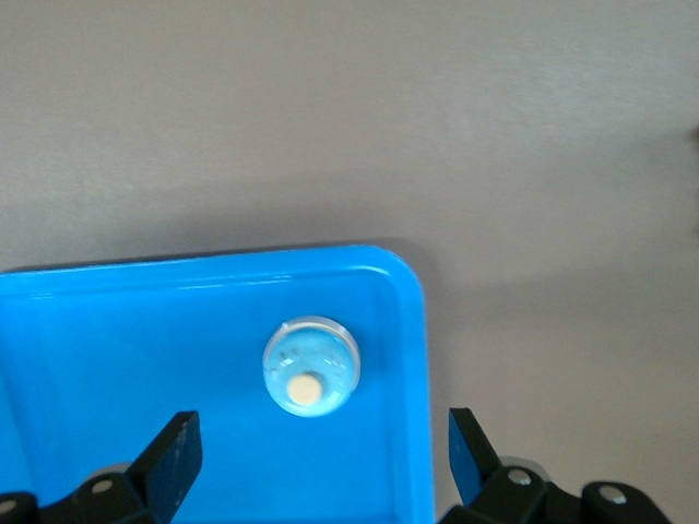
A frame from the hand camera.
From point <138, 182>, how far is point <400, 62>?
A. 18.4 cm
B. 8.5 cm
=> A
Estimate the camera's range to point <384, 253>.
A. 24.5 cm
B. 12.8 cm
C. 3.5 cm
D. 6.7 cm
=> A
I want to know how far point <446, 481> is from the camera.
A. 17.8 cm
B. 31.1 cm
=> B
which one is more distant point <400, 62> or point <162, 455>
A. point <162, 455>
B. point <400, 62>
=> B
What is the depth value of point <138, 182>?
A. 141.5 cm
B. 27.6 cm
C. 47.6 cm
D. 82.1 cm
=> B
